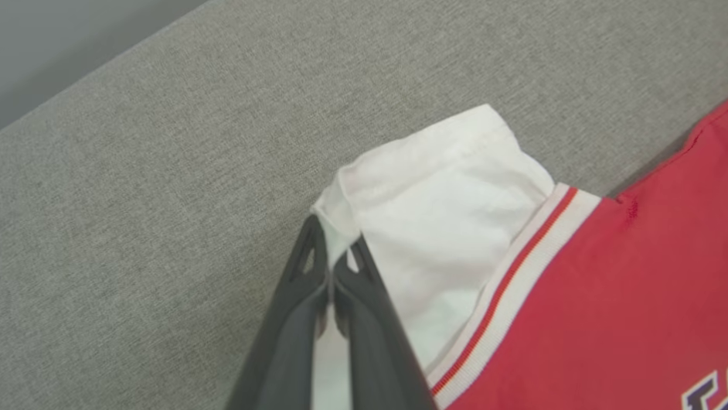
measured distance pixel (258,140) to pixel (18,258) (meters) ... 0.134
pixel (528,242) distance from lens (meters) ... 0.174
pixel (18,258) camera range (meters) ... 0.164
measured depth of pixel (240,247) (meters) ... 0.170
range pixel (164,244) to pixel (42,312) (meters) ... 0.067
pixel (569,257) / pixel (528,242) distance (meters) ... 0.020
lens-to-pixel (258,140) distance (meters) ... 0.182
